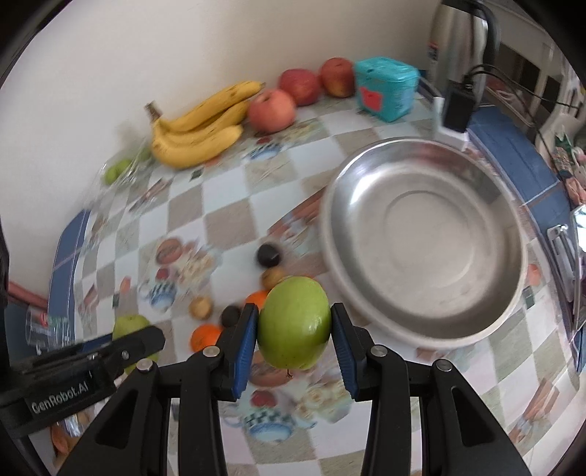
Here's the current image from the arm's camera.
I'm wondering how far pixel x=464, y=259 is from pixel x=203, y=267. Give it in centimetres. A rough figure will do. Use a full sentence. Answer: Measured in 3D, the distance from pixel x=203, y=267 to pixel x=464, y=259 is 30cm.
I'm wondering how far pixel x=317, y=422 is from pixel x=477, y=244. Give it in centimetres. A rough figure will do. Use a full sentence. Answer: Measured in 3D, the distance from pixel x=477, y=244 to pixel x=317, y=422 is 25cm.
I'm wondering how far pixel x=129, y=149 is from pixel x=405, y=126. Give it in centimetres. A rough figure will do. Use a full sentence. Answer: Measured in 3D, the distance from pixel x=405, y=126 to pixel x=129, y=149 is 55cm.
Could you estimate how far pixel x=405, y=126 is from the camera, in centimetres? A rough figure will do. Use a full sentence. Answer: In camera coordinates, pixel x=405, y=126 has a depth of 27cm.
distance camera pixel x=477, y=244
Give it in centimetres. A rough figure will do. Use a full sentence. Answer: Pixel x=477, y=244 lies at roughly 19cm from the camera.
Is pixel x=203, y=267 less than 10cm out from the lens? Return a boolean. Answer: False
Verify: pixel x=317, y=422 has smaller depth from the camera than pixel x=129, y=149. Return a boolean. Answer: True
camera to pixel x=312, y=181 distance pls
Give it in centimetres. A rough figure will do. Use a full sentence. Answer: Relative to the camera, pixel x=312, y=181 sits at a depth of 26cm.
